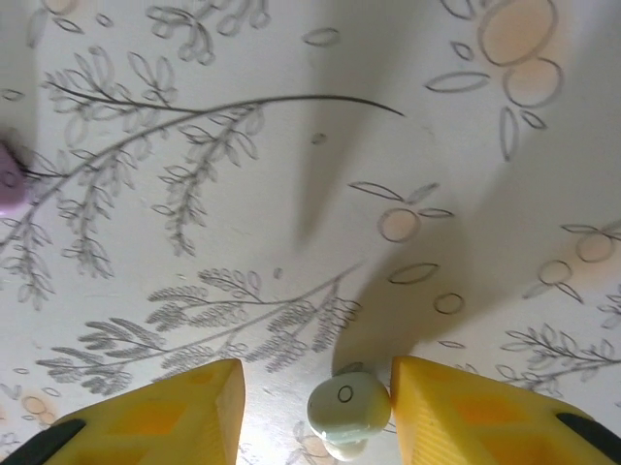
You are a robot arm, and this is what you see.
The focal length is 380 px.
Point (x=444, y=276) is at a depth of 3.4 in.
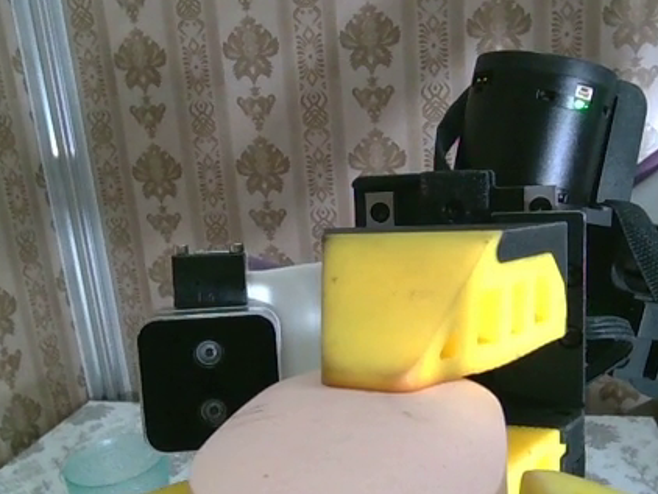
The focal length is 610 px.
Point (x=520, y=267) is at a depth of 4.5 in.
